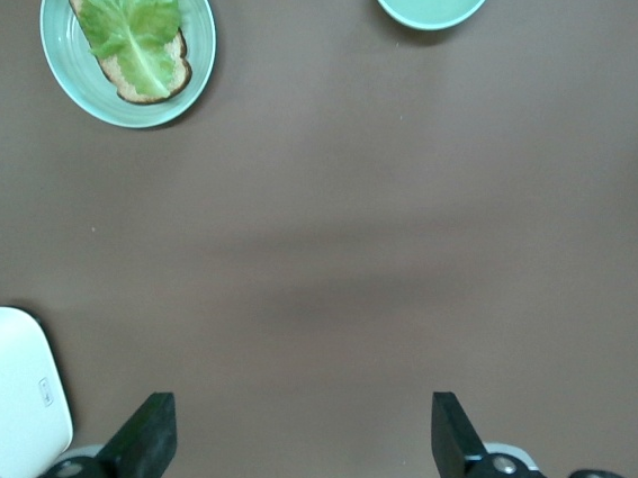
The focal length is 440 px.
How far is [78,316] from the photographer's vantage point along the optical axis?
1.989 ft

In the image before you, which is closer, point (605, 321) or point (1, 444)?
point (1, 444)

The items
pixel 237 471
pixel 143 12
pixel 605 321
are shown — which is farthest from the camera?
pixel 237 471

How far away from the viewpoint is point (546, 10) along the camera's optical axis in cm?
48.2

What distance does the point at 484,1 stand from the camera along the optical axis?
0.484m

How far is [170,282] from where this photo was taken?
0.586m

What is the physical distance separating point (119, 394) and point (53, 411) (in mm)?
83

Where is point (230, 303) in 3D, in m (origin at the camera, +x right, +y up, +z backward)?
(-0.118, -0.086, -0.587)

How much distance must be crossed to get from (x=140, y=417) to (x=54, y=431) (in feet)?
1.971

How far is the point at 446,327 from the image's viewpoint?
1.887ft

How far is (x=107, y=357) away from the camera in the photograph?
0.618 m

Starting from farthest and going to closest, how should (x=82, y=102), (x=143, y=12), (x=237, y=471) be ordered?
(x=237, y=471) > (x=82, y=102) > (x=143, y=12)

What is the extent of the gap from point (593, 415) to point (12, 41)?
893mm

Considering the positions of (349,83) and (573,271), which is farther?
(573,271)

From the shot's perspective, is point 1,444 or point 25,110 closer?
point 1,444

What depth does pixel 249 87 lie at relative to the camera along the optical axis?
1.714ft

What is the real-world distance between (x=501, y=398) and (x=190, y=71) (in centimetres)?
58.6

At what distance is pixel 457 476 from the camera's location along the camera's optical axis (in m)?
0.115

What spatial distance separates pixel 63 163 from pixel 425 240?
46.9 cm

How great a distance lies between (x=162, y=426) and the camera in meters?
0.141

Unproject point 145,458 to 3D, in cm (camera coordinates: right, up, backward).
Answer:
(-5.1, -6.4, -12.9)

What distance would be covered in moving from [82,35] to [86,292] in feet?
1.066

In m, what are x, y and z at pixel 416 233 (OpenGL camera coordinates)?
(0.124, 0.007, -0.548)
